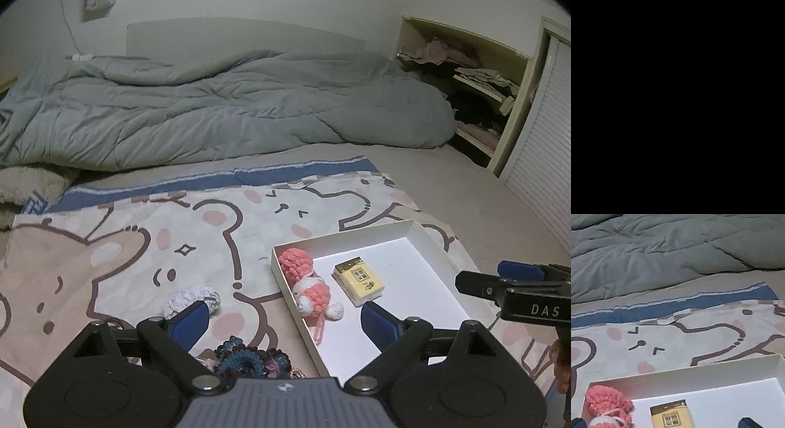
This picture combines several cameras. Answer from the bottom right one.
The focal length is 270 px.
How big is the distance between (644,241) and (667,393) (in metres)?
0.542

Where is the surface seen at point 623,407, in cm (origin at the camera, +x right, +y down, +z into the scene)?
(-8.0, 12.7, 38.3)

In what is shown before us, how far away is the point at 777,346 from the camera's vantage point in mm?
488

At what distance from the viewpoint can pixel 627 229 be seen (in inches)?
36.68

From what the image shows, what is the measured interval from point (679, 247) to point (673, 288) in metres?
0.128

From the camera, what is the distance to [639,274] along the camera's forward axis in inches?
30.31

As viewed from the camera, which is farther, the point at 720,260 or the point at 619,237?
the point at 619,237

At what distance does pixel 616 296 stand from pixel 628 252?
0.465 ft

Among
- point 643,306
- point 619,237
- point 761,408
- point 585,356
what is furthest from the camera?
point 619,237

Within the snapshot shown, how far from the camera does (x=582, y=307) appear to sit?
728 mm

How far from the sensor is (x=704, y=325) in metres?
0.576

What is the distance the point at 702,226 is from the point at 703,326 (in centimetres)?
39.3

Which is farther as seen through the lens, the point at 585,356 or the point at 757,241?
the point at 757,241

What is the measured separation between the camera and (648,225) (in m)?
0.915

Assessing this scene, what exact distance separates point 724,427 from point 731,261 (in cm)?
56.0

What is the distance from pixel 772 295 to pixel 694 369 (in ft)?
1.195

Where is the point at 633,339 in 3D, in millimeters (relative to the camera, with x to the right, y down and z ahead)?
(-93, 37, 562)

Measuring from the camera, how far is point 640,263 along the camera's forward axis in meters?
0.774

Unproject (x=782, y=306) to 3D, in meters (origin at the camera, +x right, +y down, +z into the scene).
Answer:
(0.241, -0.037, 0.600)

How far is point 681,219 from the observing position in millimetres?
901

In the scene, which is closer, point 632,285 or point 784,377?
point 784,377

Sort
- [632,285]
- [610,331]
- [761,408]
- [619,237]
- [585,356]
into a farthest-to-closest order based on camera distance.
[619,237] → [632,285] → [610,331] → [585,356] → [761,408]

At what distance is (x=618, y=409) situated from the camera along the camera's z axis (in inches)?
14.45
